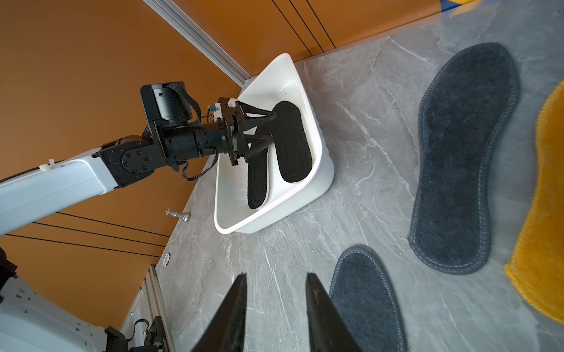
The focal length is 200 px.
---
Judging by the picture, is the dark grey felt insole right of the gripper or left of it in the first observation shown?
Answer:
Right
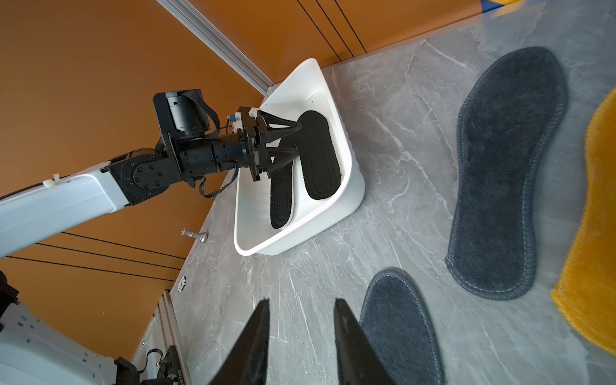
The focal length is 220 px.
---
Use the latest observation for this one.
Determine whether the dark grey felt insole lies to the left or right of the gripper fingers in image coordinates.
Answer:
Right
